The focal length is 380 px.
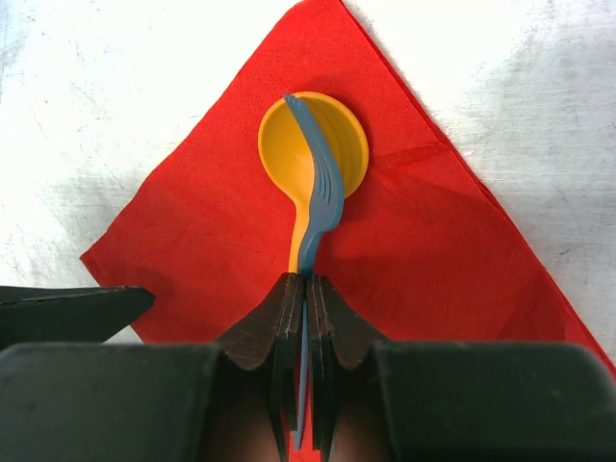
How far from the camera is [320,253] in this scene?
15.7 cm

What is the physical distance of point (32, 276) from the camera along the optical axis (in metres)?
0.262

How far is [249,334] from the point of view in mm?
84

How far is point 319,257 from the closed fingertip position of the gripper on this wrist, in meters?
0.014

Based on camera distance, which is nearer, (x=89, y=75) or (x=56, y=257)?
(x=89, y=75)

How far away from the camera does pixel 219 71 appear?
15.6cm

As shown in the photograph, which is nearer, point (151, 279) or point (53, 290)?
point (53, 290)

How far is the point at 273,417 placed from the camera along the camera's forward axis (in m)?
0.057

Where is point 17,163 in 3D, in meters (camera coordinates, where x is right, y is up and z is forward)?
(-0.178, 0.041, 0.231)

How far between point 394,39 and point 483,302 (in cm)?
9.6

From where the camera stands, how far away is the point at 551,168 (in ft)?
0.388

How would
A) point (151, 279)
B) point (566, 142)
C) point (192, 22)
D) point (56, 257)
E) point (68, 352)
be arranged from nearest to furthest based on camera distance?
1. point (68, 352)
2. point (566, 142)
3. point (192, 22)
4. point (151, 279)
5. point (56, 257)

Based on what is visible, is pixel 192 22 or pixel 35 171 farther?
pixel 35 171

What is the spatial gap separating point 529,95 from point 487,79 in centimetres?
1.3

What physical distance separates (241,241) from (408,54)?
102 mm

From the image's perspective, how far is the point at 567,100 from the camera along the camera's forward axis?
0.366 feet

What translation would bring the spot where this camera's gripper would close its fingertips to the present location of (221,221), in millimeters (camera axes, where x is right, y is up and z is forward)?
(-36, 22, 26)

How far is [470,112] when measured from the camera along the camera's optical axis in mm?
123

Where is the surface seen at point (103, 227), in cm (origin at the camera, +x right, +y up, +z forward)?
(-11.6, 0.1, 21.5)

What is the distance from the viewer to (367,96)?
131 millimetres

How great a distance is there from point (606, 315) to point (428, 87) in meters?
0.096

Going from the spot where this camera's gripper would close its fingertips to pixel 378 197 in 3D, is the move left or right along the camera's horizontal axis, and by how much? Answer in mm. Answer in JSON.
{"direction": "right", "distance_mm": 30}

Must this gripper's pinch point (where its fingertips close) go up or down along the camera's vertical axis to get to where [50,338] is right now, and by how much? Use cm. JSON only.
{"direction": "down", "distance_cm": 3.1}

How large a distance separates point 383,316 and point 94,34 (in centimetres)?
18.5

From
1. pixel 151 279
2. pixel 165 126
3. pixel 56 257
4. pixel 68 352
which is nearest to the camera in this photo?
pixel 68 352

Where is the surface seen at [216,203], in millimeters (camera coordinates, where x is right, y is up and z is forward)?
(-41, 12, 173)

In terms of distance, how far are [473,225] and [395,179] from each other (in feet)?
0.101
